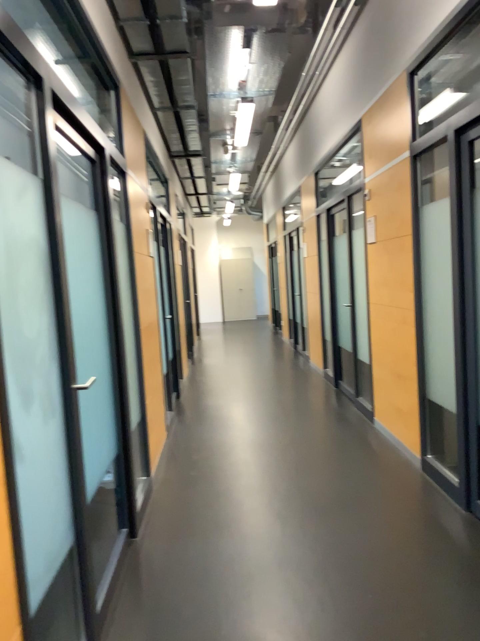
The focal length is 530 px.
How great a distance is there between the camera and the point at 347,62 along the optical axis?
451 centimetres

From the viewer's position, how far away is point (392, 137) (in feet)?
11.7

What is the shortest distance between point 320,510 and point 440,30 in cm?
270

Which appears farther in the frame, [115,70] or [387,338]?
[387,338]

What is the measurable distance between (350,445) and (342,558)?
5.36 feet

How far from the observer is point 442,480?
3.29 m

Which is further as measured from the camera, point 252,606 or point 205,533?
point 205,533

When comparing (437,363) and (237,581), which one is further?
(437,363)

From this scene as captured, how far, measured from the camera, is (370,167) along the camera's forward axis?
399 centimetres

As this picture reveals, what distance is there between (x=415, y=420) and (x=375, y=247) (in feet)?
4.19

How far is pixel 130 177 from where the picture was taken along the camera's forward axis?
11.4ft

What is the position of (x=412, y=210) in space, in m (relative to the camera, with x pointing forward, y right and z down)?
(3.49, 1.13, -0.71)

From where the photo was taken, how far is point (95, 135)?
2.58 m

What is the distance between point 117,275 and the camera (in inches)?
118

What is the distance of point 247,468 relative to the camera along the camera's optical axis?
3.76 metres

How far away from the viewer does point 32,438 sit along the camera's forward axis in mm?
1516

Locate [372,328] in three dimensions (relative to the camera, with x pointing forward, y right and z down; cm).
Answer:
(418, 104, 7)

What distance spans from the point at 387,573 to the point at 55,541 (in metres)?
1.49

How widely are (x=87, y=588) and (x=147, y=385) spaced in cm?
187

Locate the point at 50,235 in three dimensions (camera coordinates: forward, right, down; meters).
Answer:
(1.80, -0.65, -0.28)

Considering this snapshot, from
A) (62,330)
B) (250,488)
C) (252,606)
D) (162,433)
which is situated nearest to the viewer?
(62,330)

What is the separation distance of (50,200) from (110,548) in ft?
5.74

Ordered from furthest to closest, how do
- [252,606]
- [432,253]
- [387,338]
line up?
[387,338], [432,253], [252,606]
